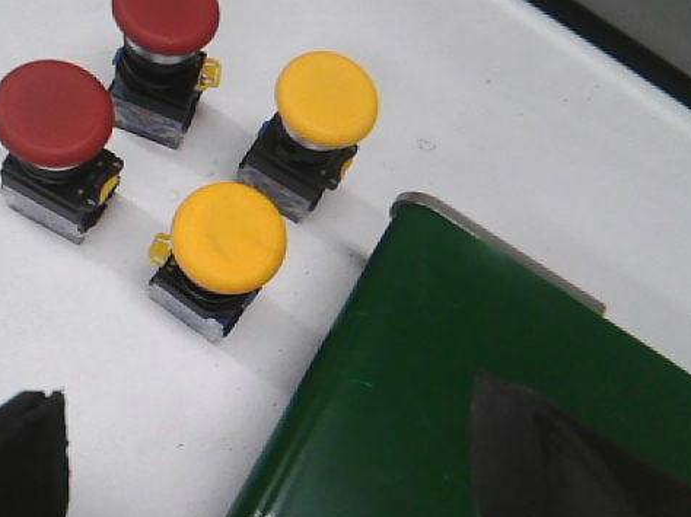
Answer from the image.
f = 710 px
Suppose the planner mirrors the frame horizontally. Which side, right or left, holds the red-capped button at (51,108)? right
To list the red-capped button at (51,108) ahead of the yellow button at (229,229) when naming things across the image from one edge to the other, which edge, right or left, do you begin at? left
